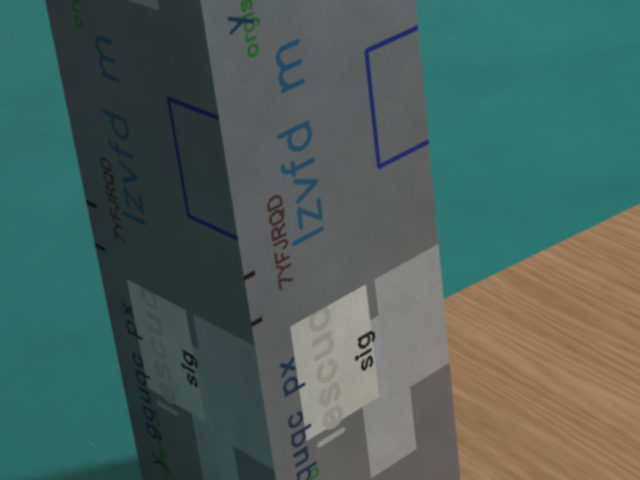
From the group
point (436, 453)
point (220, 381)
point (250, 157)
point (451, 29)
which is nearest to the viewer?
point (250, 157)

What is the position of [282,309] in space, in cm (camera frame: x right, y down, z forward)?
(-1.0, 1.9, 45.9)

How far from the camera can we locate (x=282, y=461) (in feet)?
1.56

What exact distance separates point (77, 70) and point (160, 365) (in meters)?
0.09

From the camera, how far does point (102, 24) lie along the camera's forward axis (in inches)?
17.68

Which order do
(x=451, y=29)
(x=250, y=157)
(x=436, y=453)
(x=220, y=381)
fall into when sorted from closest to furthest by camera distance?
(x=250, y=157)
(x=220, y=381)
(x=436, y=453)
(x=451, y=29)

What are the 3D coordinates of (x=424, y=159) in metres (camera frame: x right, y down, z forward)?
(0.029, -0.023, 0.479)

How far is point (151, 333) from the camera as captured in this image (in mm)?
499

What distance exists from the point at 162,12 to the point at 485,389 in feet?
0.73

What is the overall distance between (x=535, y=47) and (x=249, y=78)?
44.8 cm

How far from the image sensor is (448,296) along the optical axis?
65.0 centimetres

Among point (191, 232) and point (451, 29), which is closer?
point (191, 232)

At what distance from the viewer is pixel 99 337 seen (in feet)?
2.14

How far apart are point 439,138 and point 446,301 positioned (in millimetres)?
145

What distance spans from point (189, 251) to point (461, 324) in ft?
0.63

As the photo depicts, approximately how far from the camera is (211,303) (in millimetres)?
465

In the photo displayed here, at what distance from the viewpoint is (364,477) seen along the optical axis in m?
0.50

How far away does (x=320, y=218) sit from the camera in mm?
458

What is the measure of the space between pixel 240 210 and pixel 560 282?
0.24 m

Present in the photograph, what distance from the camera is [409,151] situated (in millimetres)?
474

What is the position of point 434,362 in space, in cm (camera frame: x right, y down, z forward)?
(3.4, 3.6, 50.8)

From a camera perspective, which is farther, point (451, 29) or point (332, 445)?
point (451, 29)
